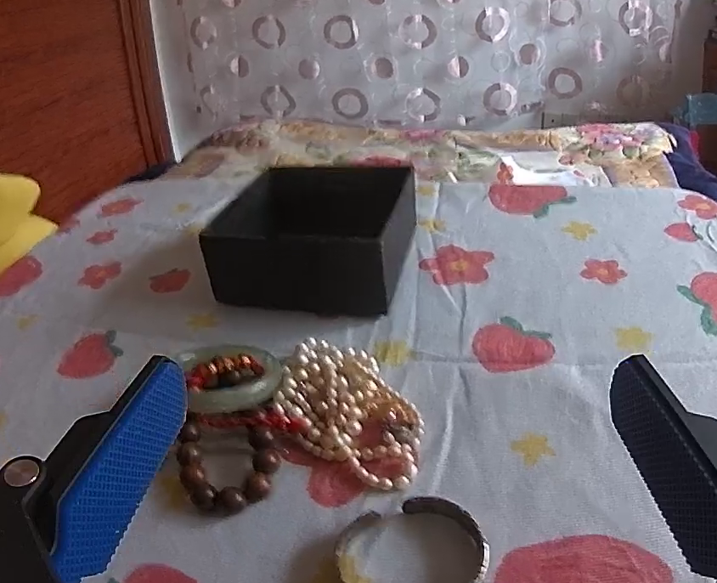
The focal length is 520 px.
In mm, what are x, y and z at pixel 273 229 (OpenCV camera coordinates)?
(-72, -51, 441)

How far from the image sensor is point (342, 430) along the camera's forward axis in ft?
0.840

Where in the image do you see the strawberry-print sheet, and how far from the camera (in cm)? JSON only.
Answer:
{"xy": [571, 401], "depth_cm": 25.9}

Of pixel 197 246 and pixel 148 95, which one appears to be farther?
pixel 148 95

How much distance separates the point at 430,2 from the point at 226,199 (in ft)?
5.795

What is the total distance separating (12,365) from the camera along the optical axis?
0.323 metres

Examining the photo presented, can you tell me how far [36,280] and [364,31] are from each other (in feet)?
6.317

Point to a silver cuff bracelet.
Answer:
(414, 566)

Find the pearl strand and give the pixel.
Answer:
(355, 413)

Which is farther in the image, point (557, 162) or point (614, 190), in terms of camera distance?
point (557, 162)

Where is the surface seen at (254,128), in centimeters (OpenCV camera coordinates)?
(-31.8, -47.9, 149.5)

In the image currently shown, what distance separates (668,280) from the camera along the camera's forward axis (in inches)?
13.05

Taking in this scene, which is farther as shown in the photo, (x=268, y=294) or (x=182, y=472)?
(x=268, y=294)

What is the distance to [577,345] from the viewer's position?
29.5cm

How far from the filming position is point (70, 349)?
13.25 inches

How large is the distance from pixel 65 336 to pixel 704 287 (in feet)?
1.540

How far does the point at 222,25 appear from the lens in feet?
6.777

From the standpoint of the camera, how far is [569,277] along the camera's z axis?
0.354 metres

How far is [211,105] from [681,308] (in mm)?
2355

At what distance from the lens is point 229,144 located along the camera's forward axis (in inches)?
56.53
